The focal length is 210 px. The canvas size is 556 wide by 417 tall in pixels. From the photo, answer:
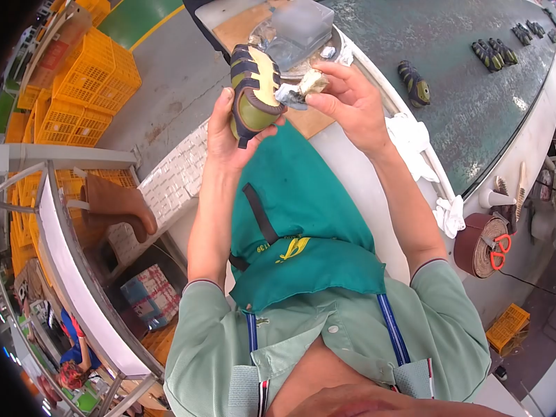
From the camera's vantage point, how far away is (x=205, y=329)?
0.707 feet

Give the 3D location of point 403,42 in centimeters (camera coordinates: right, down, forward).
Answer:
(39.0, -54.8, 44.2)

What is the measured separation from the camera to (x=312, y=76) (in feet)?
0.600

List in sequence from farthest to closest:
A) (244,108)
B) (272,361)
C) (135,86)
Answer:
(135,86) > (244,108) > (272,361)

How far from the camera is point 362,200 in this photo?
1.649 ft

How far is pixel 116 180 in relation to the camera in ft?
3.511

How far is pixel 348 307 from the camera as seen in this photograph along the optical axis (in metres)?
0.231

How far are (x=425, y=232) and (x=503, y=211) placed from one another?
1.605 feet

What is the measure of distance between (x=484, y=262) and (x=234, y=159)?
2.249ft

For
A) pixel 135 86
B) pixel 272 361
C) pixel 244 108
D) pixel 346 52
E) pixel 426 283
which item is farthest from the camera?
pixel 135 86

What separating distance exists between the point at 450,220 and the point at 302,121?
48.9 cm

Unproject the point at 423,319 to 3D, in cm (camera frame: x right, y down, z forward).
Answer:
(15.4, 12.2, 16.7)

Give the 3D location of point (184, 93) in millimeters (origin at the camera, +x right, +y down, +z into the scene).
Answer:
(-652, -759, 1181)

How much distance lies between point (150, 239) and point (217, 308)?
1042mm

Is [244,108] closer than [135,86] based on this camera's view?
Yes

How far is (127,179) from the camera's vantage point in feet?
3.901

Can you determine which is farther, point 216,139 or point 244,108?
point 216,139

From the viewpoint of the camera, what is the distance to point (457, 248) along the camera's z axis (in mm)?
468

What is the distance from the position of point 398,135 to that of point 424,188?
0.534 feet

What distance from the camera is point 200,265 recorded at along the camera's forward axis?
0.330m

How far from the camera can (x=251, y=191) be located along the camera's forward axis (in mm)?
471

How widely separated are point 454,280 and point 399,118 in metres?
0.410
